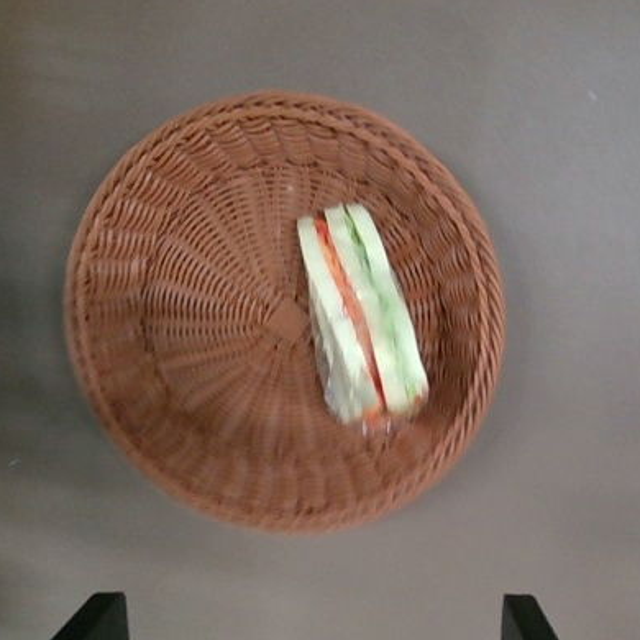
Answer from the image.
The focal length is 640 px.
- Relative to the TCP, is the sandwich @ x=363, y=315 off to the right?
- yes
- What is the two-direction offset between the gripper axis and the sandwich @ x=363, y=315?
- right 0.4 in; up 2.6 in
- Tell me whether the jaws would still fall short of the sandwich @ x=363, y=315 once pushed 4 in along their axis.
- yes
